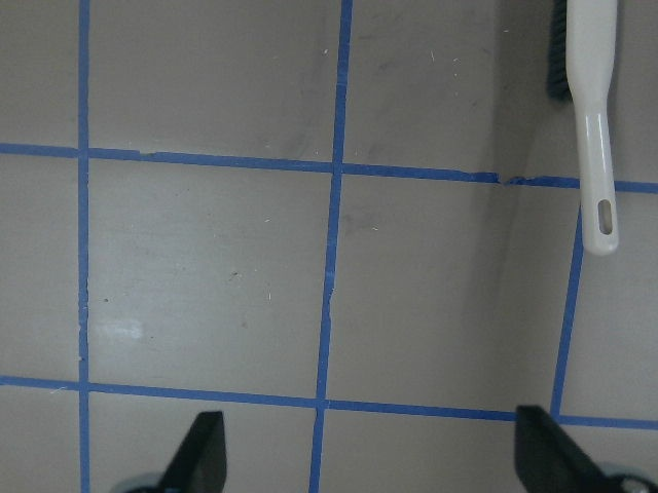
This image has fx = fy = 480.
Aligning the TCP with the glossy cream brush handle at (x=590, y=17) requires a shift to the right.
The depth of the glossy cream brush handle at (x=590, y=17) is 0.376 metres.
The gripper-frame vertical offset from the gripper line to the glossy cream brush handle at (x=590, y=17) comes out to 0.217 metres up.
